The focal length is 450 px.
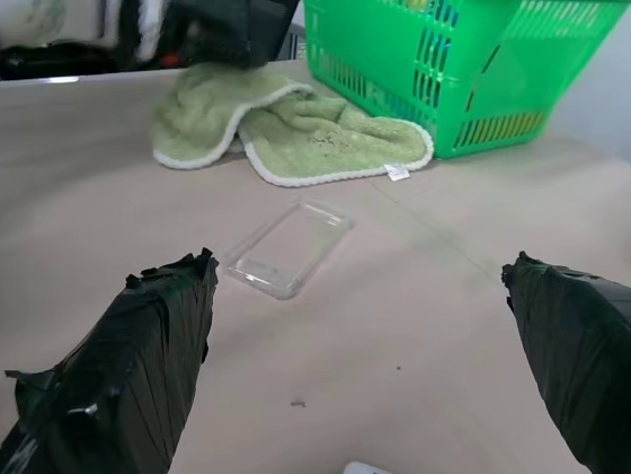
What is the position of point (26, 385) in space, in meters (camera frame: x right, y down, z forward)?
(-0.038, 0.020, 0.059)

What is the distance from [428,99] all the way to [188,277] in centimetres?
43.9

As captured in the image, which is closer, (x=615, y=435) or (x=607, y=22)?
(x=615, y=435)

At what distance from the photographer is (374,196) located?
1.405ft

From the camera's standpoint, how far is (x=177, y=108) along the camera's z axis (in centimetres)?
45.7

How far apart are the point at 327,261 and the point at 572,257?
0.708 ft

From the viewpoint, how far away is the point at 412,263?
35.2 cm

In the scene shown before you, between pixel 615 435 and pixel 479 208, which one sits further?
pixel 479 208

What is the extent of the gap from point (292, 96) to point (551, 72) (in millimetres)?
295

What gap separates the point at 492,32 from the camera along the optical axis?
1.349 ft

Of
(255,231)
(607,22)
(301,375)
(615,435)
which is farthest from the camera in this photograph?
(607,22)

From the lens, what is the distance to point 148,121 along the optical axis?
1.643 feet

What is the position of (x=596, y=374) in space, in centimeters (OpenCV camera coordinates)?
(4.3, 2.1, 6.8)

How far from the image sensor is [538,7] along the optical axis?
412 mm

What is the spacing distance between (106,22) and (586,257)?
1.522 ft

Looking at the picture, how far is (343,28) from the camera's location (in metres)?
0.569

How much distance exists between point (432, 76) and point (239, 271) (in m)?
0.292

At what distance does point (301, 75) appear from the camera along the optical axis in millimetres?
681

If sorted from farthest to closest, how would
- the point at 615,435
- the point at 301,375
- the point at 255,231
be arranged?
the point at 255,231 → the point at 301,375 → the point at 615,435

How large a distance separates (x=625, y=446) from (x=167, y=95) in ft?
1.606

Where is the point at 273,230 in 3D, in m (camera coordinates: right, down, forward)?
(-0.034, -0.005, 0.367)

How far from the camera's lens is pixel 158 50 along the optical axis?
42.3 cm

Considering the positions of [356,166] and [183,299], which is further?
[356,166]
